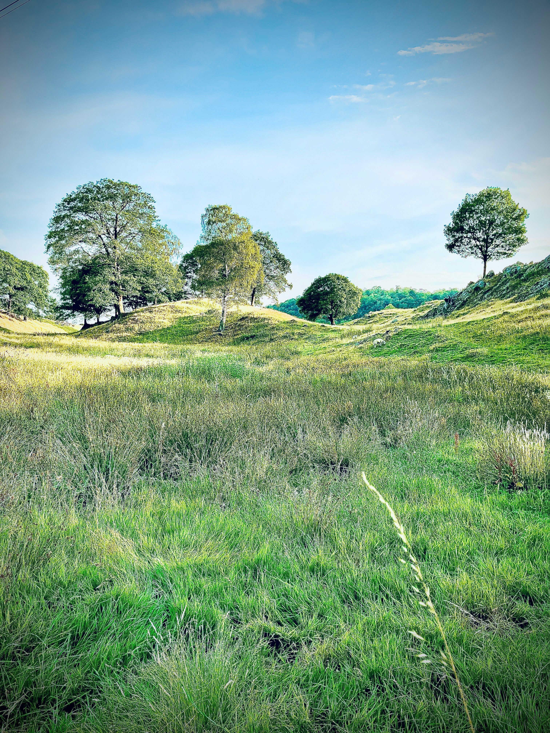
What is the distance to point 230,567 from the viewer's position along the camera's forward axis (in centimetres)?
214

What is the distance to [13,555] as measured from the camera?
2.08 meters

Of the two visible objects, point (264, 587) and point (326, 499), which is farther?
point (326, 499)

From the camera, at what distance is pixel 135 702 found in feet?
4.34

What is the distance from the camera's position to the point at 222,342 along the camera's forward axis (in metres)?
27.0

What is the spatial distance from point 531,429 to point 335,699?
4.68 metres

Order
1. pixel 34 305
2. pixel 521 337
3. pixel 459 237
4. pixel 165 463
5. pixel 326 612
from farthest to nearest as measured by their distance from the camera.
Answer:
pixel 34 305
pixel 459 237
pixel 521 337
pixel 165 463
pixel 326 612

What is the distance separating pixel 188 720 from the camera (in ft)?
4.11

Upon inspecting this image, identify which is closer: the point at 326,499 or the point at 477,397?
the point at 326,499

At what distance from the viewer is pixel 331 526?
8.45ft

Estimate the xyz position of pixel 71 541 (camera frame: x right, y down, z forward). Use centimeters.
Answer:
(-149, 129, 231)

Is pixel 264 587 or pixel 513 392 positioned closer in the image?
pixel 264 587

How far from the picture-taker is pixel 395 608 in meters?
1.83

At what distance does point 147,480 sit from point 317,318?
57187 millimetres

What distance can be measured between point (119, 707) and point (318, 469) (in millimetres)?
2803

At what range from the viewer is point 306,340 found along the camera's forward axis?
75.9ft

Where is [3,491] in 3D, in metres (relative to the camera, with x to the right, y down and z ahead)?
(-2.41, 1.11, 2.79)

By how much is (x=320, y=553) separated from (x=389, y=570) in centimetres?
45

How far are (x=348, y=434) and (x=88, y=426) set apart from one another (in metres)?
3.66

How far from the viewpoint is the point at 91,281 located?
107 feet

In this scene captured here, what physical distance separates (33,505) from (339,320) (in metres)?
57.6

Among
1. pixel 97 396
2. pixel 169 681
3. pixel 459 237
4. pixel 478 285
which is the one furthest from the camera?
pixel 459 237

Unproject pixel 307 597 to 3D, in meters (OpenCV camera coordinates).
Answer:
(0.20, 1.42, 1.94)
